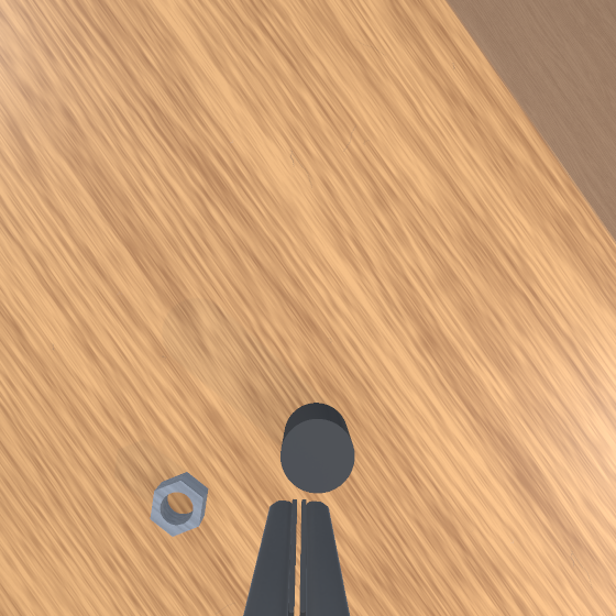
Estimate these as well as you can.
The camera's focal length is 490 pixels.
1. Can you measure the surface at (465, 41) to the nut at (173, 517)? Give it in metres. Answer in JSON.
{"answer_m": 0.226}
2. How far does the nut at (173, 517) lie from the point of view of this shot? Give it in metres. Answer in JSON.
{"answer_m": 0.195}
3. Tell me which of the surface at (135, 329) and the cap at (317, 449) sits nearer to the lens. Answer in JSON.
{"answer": "cap at (317, 449)"}
